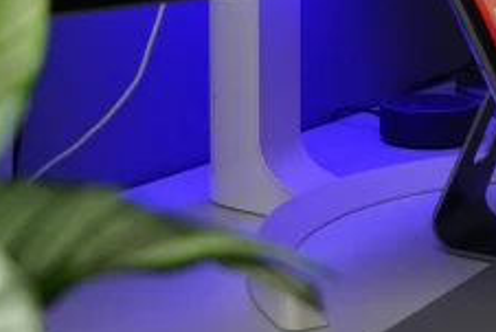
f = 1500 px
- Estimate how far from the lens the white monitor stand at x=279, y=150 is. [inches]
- 37.5 in.
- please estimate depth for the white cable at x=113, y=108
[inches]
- 39.4 in.
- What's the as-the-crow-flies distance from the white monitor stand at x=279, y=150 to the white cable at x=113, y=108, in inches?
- 5.0 in.
